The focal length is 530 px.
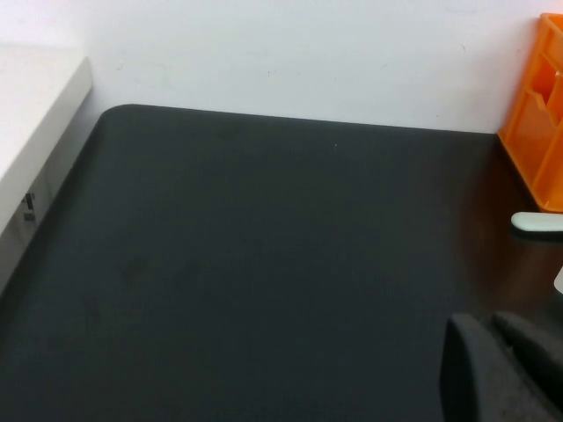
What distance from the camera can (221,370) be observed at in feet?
1.067

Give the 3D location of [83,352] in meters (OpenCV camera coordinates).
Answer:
(-0.120, 0.083, 0.329)

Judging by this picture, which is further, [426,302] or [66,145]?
[66,145]

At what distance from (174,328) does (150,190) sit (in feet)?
0.496

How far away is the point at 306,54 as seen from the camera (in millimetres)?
531

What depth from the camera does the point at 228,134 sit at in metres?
0.531

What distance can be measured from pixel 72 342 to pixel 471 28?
1.425ft

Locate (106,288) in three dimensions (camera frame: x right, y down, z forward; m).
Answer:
(-0.118, 0.049, 0.368)

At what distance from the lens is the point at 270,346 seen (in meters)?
0.340

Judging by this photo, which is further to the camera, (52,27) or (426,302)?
(52,27)

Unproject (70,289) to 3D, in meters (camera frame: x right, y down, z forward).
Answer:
(-0.142, 0.049, 0.366)

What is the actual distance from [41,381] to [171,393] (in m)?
0.076

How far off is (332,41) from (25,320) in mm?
367

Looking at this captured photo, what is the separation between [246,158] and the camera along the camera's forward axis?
0.502 m

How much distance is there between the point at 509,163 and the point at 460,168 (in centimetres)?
5.2

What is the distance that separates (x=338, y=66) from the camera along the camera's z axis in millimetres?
536

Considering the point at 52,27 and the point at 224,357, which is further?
the point at 52,27

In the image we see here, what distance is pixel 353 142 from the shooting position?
533 millimetres

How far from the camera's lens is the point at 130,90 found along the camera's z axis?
57.4cm

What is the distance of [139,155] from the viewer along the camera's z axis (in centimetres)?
49.4

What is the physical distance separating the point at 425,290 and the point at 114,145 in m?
0.311
